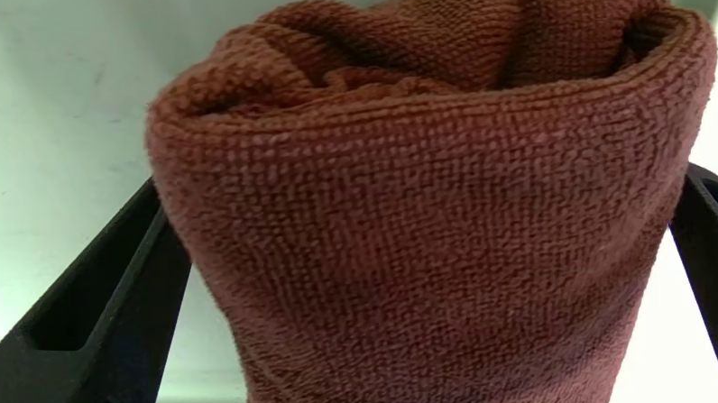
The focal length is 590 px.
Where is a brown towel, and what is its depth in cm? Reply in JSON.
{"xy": [420, 147], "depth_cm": 6.4}
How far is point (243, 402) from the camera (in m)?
0.190
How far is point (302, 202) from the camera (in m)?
0.063
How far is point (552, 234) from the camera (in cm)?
7.4
